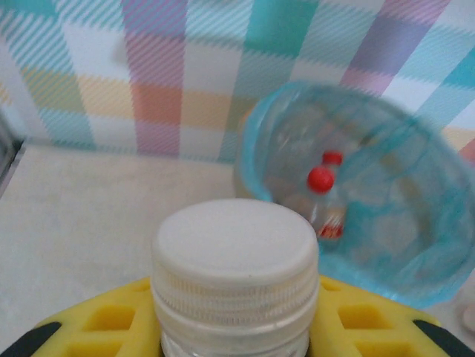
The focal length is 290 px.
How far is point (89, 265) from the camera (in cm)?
46.6
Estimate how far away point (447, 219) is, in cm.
30.8
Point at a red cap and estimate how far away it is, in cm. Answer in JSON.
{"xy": [320, 180], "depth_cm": 33.7}
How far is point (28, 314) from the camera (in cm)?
41.3
